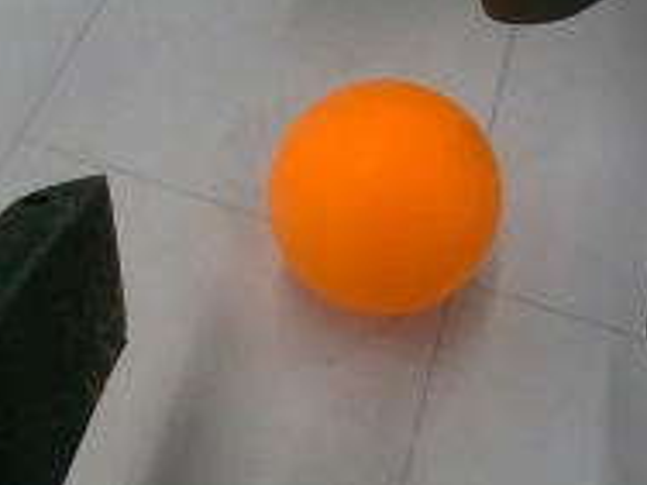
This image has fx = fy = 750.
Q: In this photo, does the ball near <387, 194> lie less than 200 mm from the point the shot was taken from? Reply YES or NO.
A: YES
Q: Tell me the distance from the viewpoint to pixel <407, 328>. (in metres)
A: 0.142 m
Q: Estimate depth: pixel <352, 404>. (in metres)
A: 0.134 m
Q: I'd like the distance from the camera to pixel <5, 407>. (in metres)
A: 0.072 m
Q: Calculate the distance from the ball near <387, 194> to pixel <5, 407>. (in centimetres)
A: 6.3 cm
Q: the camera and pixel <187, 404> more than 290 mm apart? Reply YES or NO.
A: NO
